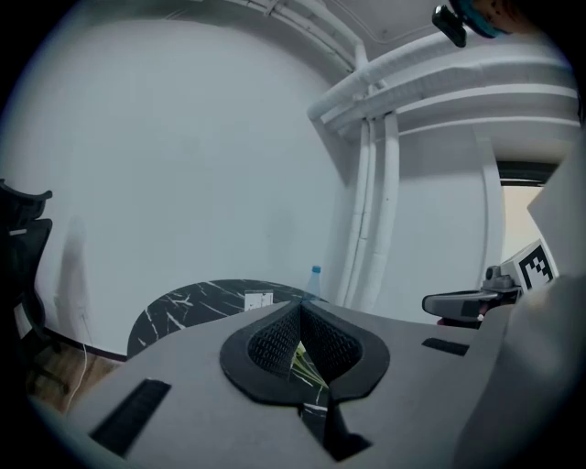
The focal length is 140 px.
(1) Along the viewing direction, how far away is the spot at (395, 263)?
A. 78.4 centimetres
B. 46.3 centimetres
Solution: A
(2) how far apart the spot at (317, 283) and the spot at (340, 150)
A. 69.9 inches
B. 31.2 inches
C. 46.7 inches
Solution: C
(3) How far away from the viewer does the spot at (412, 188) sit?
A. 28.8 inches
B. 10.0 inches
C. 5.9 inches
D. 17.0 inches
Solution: A
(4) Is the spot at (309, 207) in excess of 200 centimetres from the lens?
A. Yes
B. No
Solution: B
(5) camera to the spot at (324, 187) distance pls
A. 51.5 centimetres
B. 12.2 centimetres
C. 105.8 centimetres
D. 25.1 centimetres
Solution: C
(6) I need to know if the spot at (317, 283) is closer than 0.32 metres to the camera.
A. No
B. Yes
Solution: A
